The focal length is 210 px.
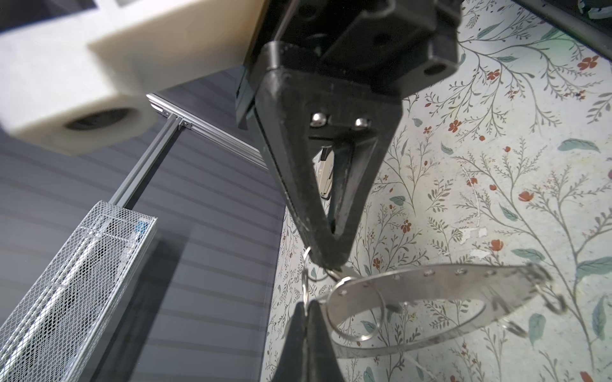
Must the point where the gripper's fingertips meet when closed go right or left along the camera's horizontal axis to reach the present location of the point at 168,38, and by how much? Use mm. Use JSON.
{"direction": "left", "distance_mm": 43}

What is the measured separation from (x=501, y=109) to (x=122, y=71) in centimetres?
38.7

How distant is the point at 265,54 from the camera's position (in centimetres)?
7.7

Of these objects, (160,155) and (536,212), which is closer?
(536,212)

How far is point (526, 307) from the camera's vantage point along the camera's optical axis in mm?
199

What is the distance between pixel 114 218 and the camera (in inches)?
18.08

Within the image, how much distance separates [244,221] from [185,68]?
26.87 inches

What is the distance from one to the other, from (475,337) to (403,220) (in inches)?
6.34

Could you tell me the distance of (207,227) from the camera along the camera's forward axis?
0.652m

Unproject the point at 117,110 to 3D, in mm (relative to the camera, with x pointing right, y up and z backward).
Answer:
(-60, 24, -68)

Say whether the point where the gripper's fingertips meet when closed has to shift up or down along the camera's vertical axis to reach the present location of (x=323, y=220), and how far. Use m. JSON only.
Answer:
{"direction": "up", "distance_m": 0.039}

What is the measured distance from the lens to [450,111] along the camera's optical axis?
349 millimetres

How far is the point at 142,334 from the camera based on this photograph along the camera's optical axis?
1.555 feet

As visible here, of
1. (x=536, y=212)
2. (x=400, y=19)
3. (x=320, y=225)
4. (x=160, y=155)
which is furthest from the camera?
(x=160, y=155)

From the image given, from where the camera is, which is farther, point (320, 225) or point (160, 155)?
point (160, 155)

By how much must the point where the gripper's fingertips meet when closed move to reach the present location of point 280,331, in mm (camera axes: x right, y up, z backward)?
(-63, -272, -435)

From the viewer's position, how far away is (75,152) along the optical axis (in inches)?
2.83

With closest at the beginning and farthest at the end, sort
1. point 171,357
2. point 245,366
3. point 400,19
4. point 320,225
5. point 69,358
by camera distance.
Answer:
point 400,19 < point 320,225 < point 69,358 < point 171,357 < point 245,366

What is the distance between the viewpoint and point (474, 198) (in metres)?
0.271

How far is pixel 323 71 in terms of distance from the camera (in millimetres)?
82

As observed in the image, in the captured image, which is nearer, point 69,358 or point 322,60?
point 322,60

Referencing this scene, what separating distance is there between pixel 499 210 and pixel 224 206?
0.678m

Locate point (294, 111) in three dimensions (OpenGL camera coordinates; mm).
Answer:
(-4, 28, -80)

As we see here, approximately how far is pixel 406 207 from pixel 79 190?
2.384ft

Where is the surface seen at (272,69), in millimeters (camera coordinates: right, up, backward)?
(-12, 40, -75)

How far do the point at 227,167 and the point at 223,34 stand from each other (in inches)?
29.46

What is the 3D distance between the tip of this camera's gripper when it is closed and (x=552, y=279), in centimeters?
24.2
